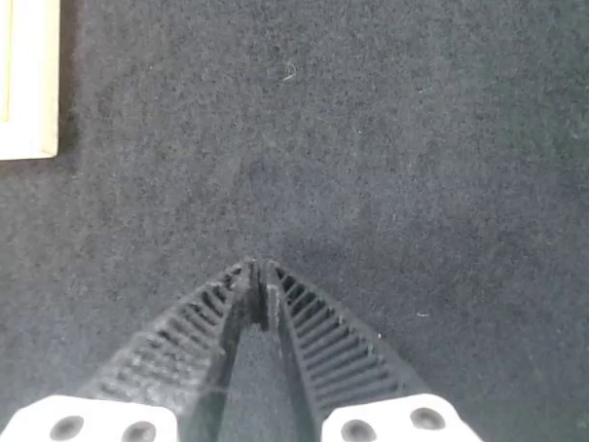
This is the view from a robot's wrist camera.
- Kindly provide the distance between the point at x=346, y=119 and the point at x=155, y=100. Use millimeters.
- 64 millimetres.
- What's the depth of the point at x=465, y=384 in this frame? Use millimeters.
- 139 millimetres.
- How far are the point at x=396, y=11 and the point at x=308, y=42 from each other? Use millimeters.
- 31 millimetres.
